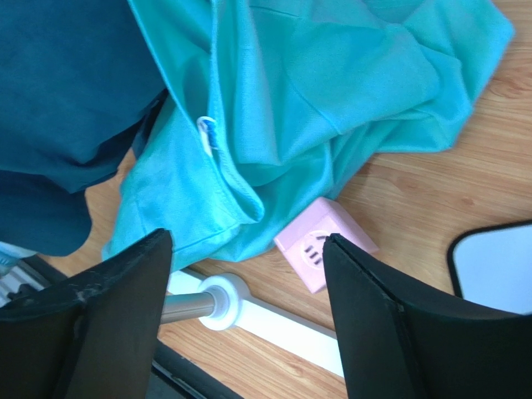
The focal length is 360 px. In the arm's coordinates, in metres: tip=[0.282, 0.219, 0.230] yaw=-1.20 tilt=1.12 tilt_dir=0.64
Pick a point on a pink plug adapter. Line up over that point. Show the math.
Pink plug adapter: at (325, 219)
Going straight down, the gripper lands at: (360, 249)
Offset right in the picture ≈ -0.014 m
Offset up in the picture ≈ 0.024 m
Picture right, in the arm's axes = (cos(yaw), sin(yaw)) = (cos(-1.20), sin(-1.20)) = (0.362, -0.932)
Picture up, in the arm's axes = (-sin(yaw), cos(yaw)) = (0.932, 0.362)
Move = offset right · picture right + offset up · picture up = -0.014 · (0.362, -0.932) + 0.024 · (0.932, 0.362) = (0.017, 0.022) m
New position = tip + move = (0.282, 0.219) + (0.017, 0.022) = (0.299, 0.241) m
Length of the move = √(0.017² + 0.022²) = 0.028 m
Already lined up (within 0.02 m)? 0.028 ≥ 0.02, so no
